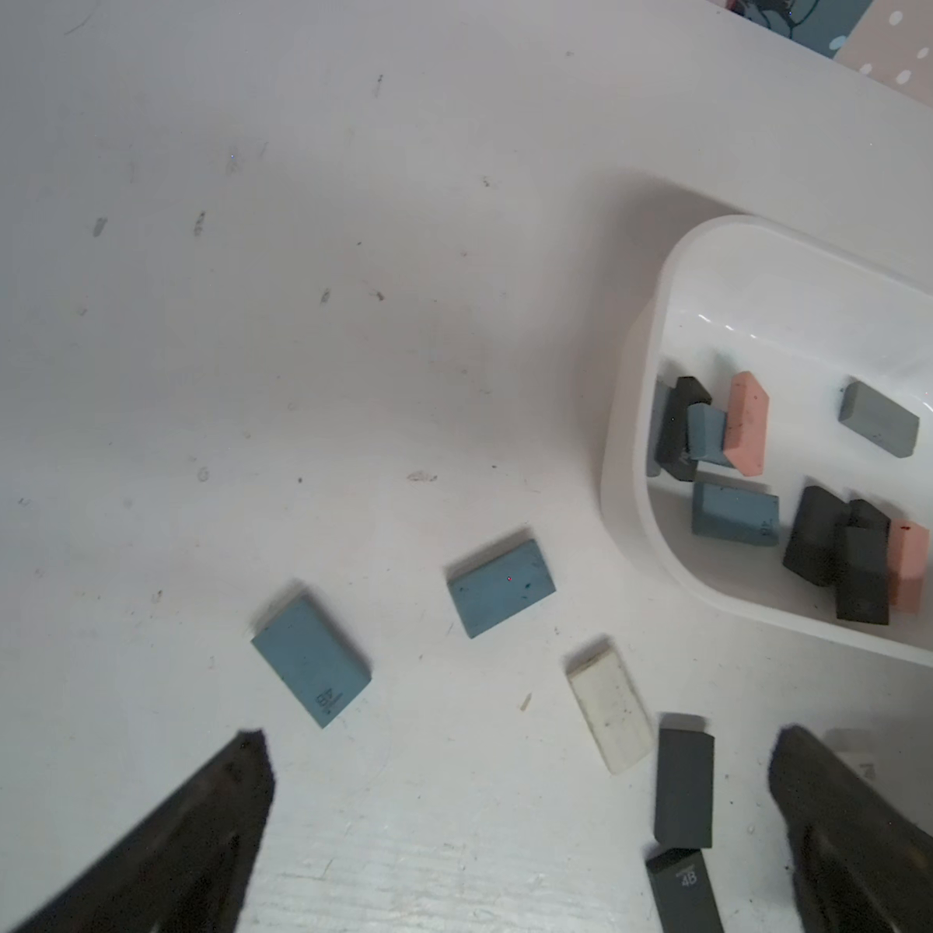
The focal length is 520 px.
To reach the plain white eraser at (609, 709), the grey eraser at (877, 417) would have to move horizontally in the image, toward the left.
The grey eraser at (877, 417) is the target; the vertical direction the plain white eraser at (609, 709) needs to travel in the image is up.
